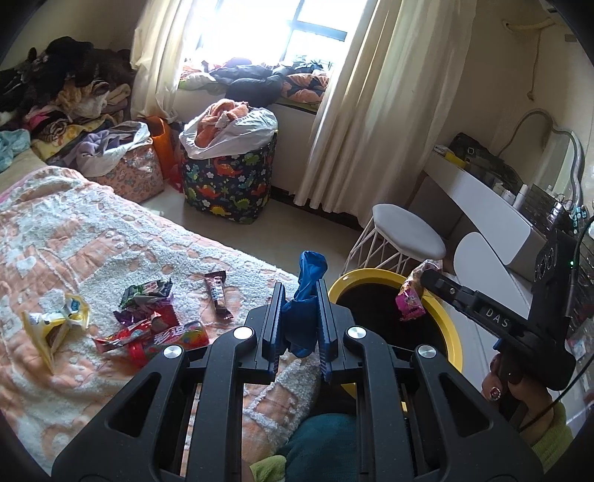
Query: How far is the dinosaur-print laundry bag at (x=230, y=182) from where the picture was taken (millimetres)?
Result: About 1070 mm from the camera.
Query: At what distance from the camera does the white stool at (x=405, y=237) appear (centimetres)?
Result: Somewhere near 75.0 cm.
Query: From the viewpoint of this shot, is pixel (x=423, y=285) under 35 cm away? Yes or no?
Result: Yes
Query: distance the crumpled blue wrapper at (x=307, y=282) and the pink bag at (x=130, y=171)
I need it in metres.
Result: ~1.315 m
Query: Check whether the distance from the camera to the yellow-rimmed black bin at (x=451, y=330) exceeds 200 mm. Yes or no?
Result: Yes
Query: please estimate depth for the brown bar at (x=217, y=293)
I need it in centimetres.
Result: Roughly 28.2 cm from the viewpoint.
